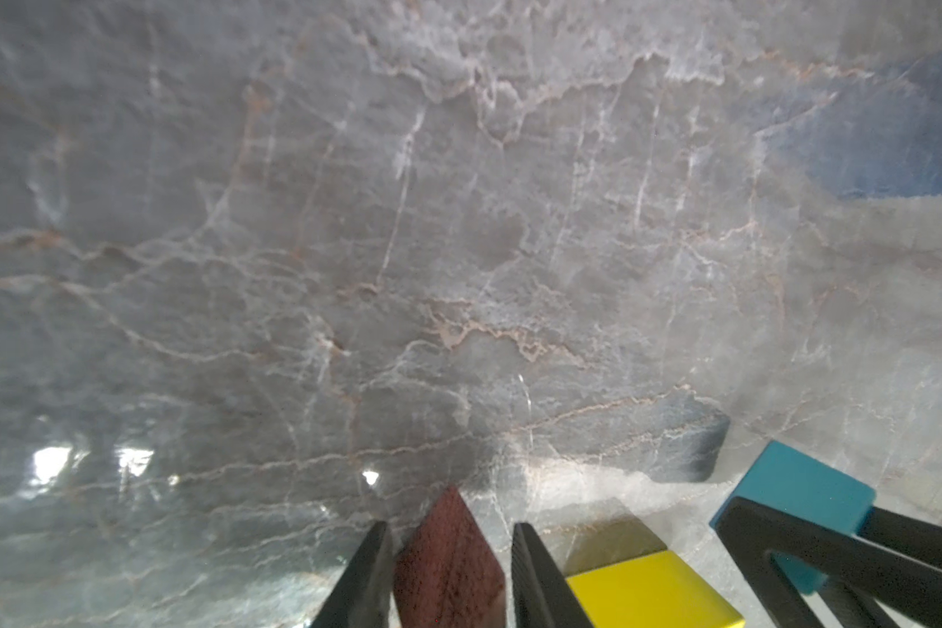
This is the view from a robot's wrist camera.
how far left right up down to get on the yellow brick at [666, 624]
Measure in cm. Roughly is fine.
right by 7; down by 4
